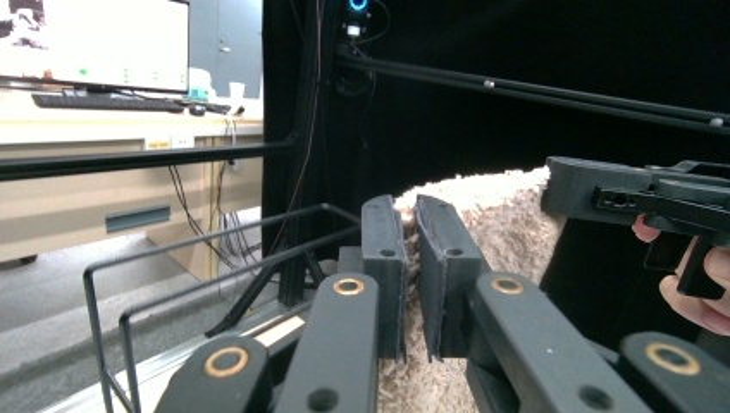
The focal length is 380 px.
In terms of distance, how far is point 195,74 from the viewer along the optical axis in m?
1.733

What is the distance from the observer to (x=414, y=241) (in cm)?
9.8

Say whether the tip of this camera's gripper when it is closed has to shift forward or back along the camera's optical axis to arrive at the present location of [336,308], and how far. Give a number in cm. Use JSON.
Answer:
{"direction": "back", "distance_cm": 5.0}

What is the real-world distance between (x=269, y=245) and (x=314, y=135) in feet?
1.616

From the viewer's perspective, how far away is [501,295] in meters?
0.067

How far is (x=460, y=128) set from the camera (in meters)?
1.158

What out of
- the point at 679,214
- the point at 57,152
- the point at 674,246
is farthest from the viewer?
the point at 57,152

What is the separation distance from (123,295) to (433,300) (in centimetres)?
177.0

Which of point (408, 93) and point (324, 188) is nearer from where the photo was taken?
point (408, 93)

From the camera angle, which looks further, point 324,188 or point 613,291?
point 324,188

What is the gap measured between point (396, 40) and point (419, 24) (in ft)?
0.301

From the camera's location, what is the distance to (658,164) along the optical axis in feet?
2.795

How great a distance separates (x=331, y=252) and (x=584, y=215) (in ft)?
5.108

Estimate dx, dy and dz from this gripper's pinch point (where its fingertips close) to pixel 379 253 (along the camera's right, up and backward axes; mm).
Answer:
(-7, -3, 33)

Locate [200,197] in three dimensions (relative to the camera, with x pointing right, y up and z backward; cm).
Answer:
(-66.7, 3.9, -150.7)

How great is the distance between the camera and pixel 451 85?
1.065 meters

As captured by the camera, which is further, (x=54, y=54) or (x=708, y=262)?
(x=54, y=54)

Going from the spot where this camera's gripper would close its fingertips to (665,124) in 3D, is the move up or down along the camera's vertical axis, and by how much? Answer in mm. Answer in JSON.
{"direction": "up", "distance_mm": 184}

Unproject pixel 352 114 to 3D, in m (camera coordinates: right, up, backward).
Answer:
(-0.051, 0.345, -1.397)

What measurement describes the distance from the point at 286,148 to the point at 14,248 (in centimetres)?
85.9

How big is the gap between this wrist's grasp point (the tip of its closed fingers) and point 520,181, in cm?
8.2

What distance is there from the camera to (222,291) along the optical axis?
1638 mm

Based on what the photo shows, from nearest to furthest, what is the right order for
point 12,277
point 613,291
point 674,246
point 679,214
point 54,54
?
1. point 679,214
2. point 674,246
3. point 613,291
4. point 54,54
5. point 12,277

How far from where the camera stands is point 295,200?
4.611 feet

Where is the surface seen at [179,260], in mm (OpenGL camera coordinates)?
(-882, -256, -1767)

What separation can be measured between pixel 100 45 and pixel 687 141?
5.912 ft

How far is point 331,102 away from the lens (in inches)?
53.32
